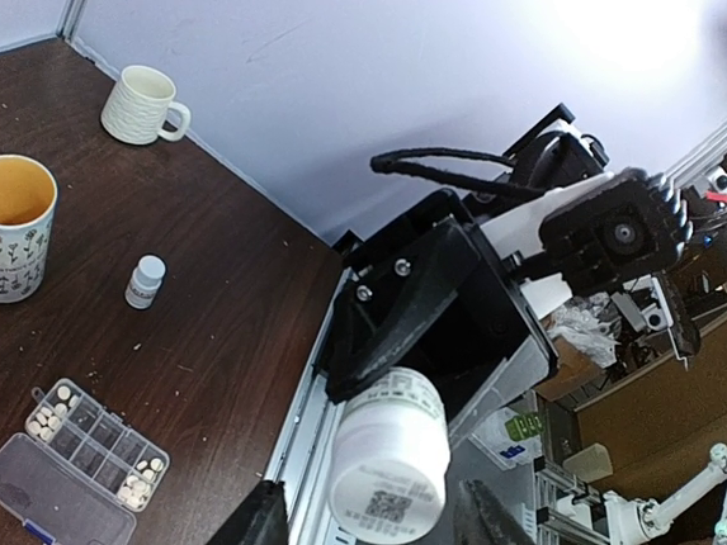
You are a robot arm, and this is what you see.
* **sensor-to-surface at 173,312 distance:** 18 inches.
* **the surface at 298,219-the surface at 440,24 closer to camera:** The surface at 440,24.
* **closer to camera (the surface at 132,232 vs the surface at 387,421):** The surface at 387,421.
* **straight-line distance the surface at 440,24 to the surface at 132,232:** 20 inches.
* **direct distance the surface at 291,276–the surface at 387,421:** 21 inches.
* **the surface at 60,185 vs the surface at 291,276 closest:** The surface at 60,185.
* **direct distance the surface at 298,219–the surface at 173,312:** 15 inches.
